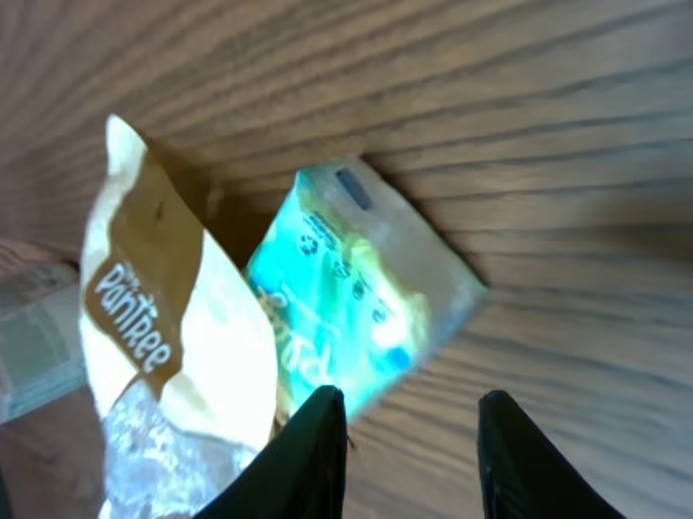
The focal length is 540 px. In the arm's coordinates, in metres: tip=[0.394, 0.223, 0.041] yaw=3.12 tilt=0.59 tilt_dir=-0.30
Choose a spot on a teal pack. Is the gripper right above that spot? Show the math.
Teal pack: at (364, 286)
Where the gripper would land: (520, 317)
Error right in the picture ≈ -0.026 m
Error up in the picture ≈ 0.011 m
Picture right, in the arm's axes = (cos(yaw), sin(yaw)) = (cos(3.12), sin(3.12)) = (-1.000, 0.022)
Picture up, in the arm's axes = (-sin(yaw), cos(yaw)) = (-0.022, -1.000)
Move = error right * picture right + error up * picture up = -0.026 * (-1.000, 0.022) + 0.011 * (-0.022, -1.000) = (0.026, -0.012) m
Goal = tip + move = (0.394, 0.223) + (0.026, -0.012) = (0.420, 0.211) m
Length of the move = sqrt(0.026^2 + (-0.012)^2) = 0.029 m
Lined up (within 0.02 m)? 0.029 >= 0.02, so no
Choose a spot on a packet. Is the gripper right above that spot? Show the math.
Packet: at (177, 339)
Where the gripper would land: (520, 317)
Error right in the picture ≈ -0.095 m
Error up in the picture ≈ -0.019 m
Picture right, in the arm's axes = (cos(yaw), sin(yaw)) = (cos(3.12), sin(3.12)) = (-1.000, 0.022)
Picture up, in the arm's axes = (-sin(yaw), cos(yaw)) = (-0.022, -1.000)
Move = error right * picture right + error up * picture up = -0.095 * (-1.000, 0.022) + (-0.019) * (-0.022, -1.000) = (0.095, 0.017) m
Goal = tip + move = (0.394, 0.223) + (0.095, 0.017) = (0.489, 0.240) m
Length of the move = sqrt(0.095^2 + 0.017^2) = 0.097 m
Lined up (within 0.02 m)? 0.097 >= 0.02, so no
